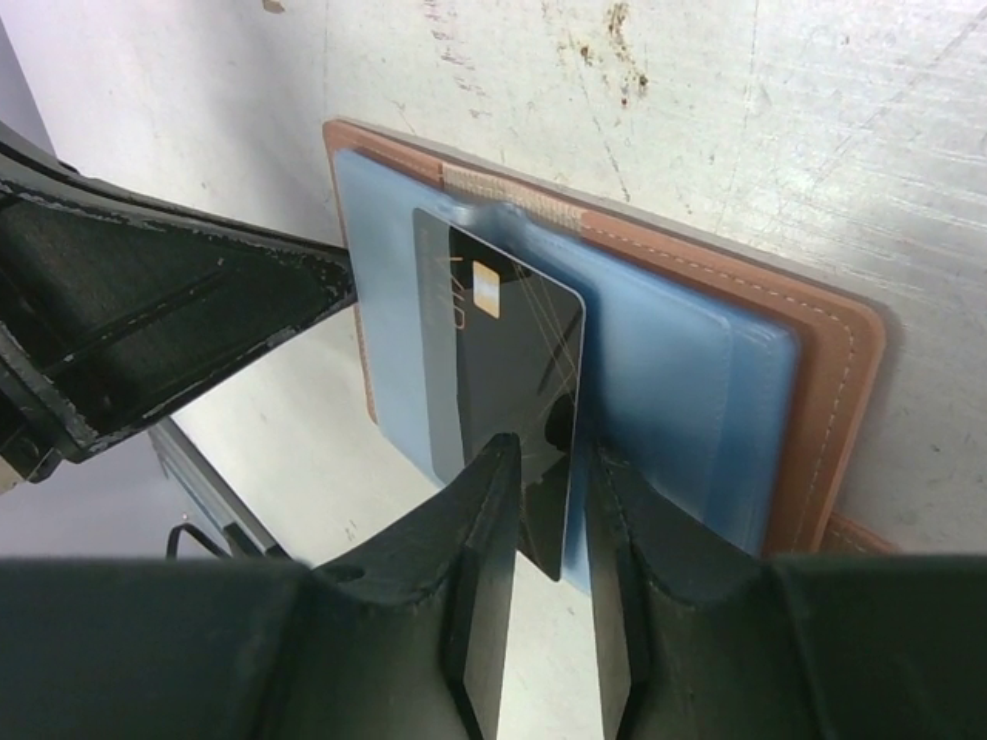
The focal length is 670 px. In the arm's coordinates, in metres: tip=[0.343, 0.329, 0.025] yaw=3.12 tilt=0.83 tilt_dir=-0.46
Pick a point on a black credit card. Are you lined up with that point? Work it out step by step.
Black credit card: pixel (509, 347)
Where the gripper would land, going straight down: (560, 444)
Offset right in the picture ≈ -0.017 m
Offset up in the picture ≈ 0.018 m
Picture right, in the arm's axes = (cos(yaw), sin(yaw)) = (cos(3.12), sin(3.12)) = (-1.000, 0.022)
Picture up, in the arm's axes = (-sin(yaw), cos(yaw)) = (-0.022, -1.000)
Move = offset right × picture right + offset up × picture up = -0.017 × (-1.000, 0.022) + 0.018 × (-0.022, -1.000) = (0.017, -0.018) m
Target = tip + move = (0.343, 0.329) + (0.017, -0.018) = (0.360, 0.311) m
Distance to move = √(0.017² + (-0.018)²) = 0.025 m
Lined up (within 0.02 m)? 0.025 ≥ 0.02, so no
